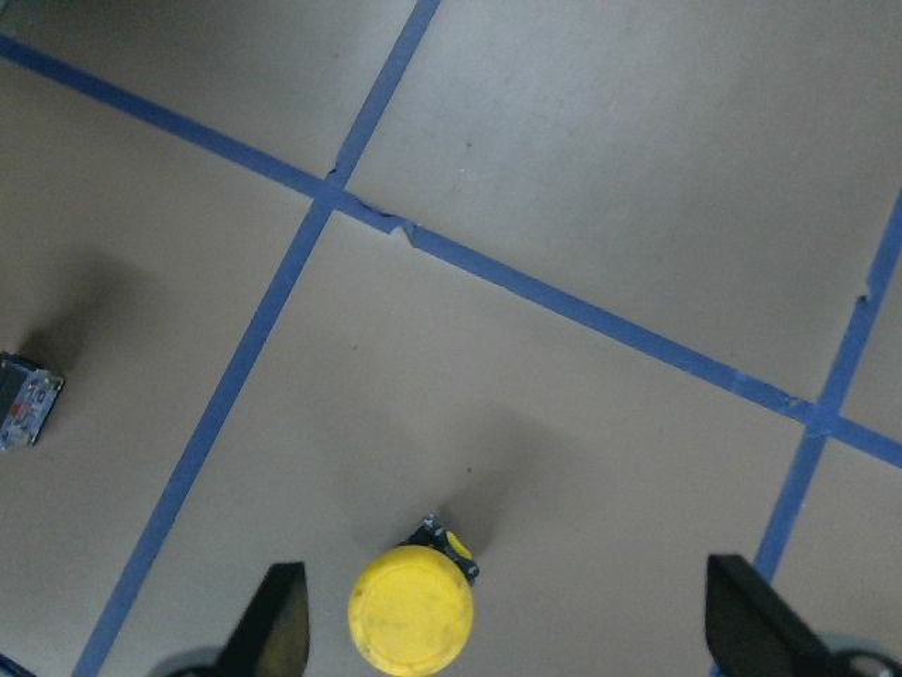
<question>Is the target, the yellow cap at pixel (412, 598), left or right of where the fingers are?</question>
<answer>left</answer>
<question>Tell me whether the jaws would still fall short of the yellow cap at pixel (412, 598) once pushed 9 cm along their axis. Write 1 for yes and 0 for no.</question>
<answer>0</answer>
